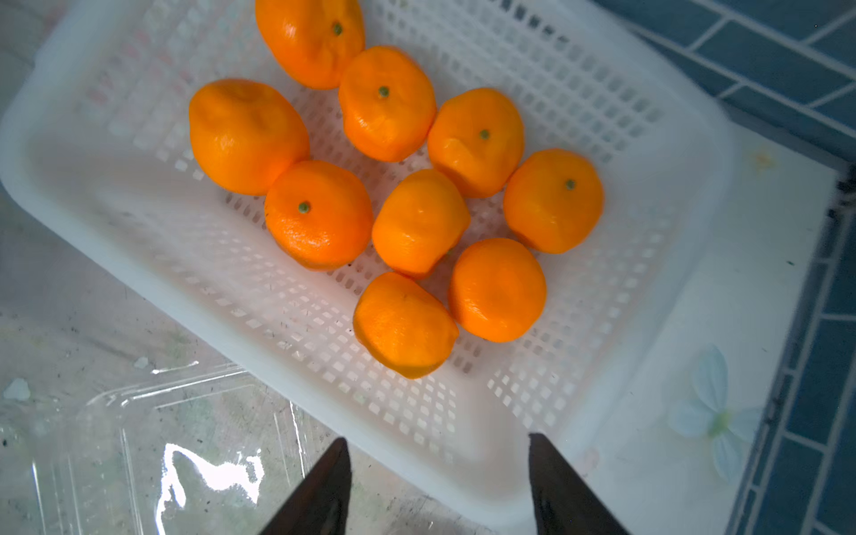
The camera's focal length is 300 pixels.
Scanning the camera image from right to left, does the orange at (248, 130) show up later than the gripper?
Options: no | yes
yes
Want the basket at (99, 170) closer to the image centre? Push it from which side, right or left?
Options: left | right
left
